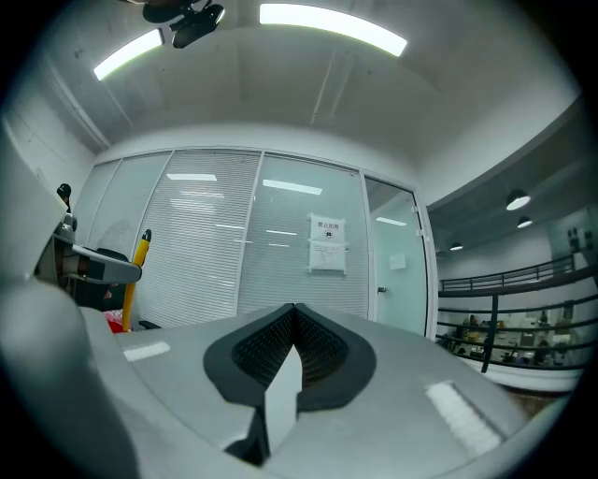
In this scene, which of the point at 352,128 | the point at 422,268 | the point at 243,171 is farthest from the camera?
the point at 352,128

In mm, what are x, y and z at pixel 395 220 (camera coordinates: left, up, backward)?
(-1158, 191, -1464)

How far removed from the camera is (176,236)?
96.1cm

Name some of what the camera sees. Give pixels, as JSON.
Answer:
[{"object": "knife", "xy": [141, 251]}]

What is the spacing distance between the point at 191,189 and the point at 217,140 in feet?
2.154

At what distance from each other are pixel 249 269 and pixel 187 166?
1224mm

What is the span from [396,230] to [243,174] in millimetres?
1939

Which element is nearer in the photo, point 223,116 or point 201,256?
point 201,256

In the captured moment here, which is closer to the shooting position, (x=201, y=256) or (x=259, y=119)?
(x=201, y=256)

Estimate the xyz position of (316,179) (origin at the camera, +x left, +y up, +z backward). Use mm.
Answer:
(-183, 551, -1296)

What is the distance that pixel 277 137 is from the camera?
1.377 m

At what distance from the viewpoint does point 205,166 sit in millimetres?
1162

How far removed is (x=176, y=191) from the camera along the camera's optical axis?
1.053 meters

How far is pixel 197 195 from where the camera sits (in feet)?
3.540

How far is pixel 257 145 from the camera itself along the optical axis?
51.56 inches

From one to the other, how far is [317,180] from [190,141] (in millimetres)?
1529

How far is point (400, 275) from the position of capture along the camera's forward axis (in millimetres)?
1613

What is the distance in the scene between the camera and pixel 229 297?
36.34 inches
